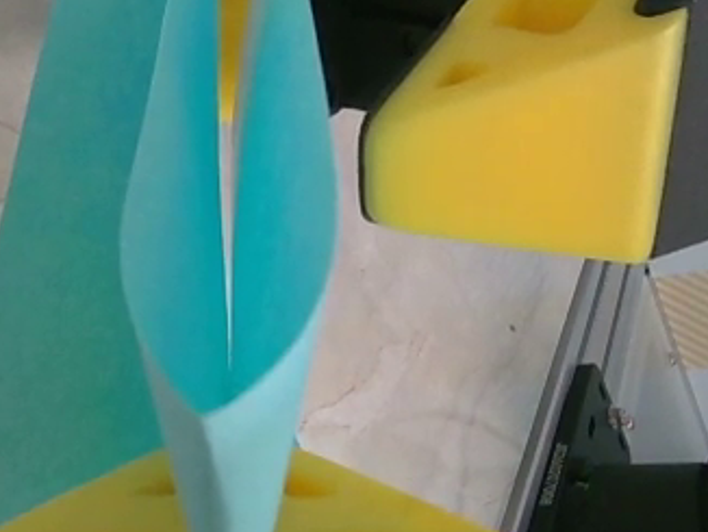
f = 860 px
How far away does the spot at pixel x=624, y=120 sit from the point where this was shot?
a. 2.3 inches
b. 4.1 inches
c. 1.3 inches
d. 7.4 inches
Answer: b
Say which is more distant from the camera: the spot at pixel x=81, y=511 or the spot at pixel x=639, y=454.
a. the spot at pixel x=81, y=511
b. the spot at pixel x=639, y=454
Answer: b
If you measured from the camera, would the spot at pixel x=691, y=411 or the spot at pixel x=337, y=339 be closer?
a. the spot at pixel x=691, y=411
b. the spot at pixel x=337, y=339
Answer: b
